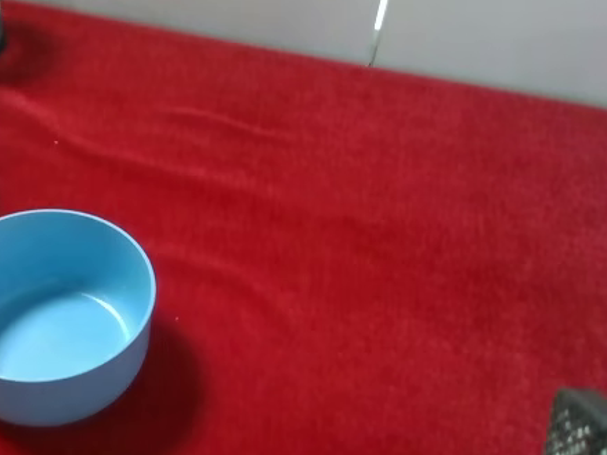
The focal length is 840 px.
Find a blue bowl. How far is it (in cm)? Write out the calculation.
Position in the image: (40, 300)
Edges: (40, 210), (40, 425)
Size in pixels = 425 - 210 = 215 px
Actual size ≈ 11.6 cm
Depth = focal length * actual size / size in pixels = 840 * 11.6 / 215 = 45.3 cm
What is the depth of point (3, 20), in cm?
68.7
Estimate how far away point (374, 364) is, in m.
0.466
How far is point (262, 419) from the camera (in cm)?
43.7
